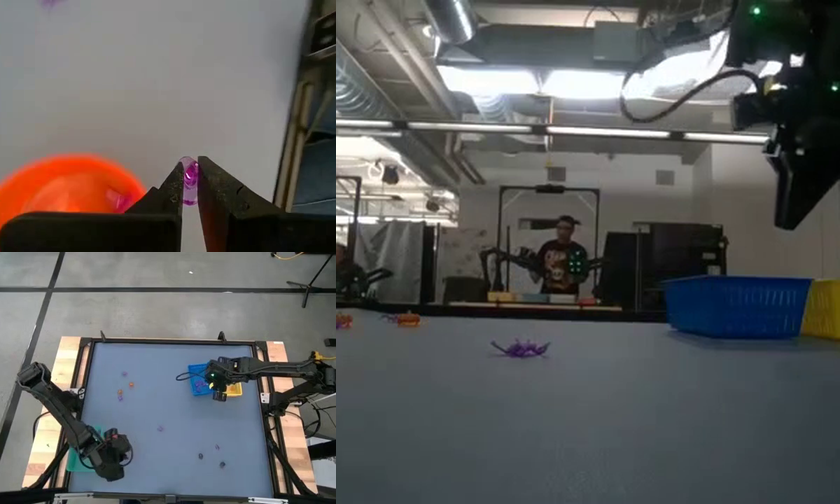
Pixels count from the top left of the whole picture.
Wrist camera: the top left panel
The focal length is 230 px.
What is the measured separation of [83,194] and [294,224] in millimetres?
182

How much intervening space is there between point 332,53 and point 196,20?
136 millimetres

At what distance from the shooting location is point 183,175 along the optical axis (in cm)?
8.3

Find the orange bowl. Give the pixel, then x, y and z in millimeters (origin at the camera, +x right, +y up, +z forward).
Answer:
(54, 192), at (-93, -55, 181)

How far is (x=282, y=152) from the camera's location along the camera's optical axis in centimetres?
24.5

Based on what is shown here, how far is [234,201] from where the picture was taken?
6.4cm

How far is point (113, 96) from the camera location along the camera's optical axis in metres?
0.203

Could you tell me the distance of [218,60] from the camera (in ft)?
0.769

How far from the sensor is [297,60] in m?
0.260

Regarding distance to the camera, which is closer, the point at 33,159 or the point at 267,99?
the point at 33,159

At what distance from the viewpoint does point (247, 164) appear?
9.05 inches

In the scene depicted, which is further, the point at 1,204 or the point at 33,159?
the point at 33,159

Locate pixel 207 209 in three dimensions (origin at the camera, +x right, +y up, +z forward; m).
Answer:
(0.013, -0.028, 0.076)

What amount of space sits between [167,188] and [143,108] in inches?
5.66

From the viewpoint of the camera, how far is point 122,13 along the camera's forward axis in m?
0.214

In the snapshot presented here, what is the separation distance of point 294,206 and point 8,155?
0.988 feet

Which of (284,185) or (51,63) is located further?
(284,185)

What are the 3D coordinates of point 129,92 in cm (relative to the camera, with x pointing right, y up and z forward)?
(-3.5, 3.1, 20.8)
